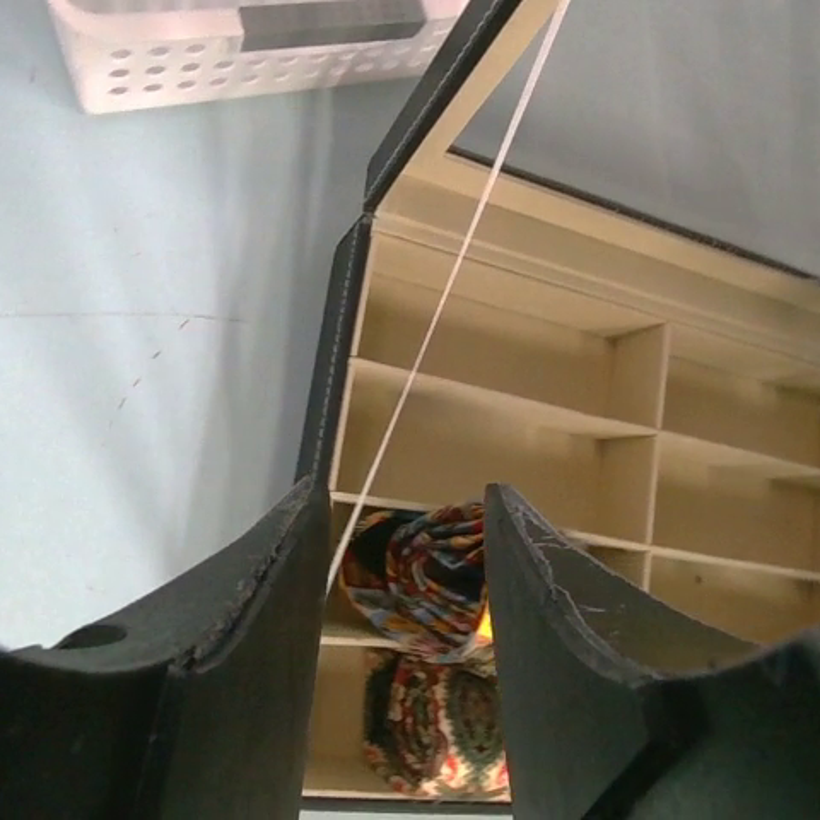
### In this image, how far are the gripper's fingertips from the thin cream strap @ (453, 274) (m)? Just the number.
0.228

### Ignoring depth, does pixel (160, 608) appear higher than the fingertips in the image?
no

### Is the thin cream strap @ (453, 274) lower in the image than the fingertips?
no

